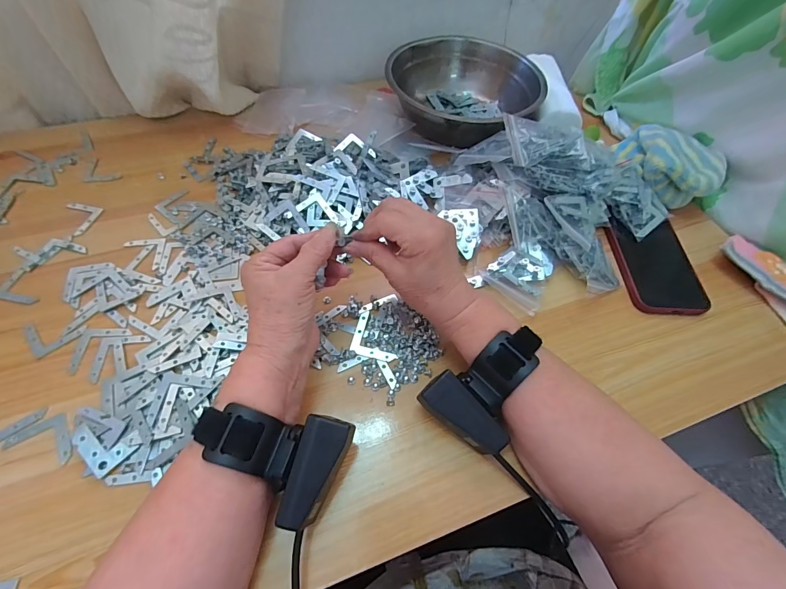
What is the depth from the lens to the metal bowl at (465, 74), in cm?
50.8
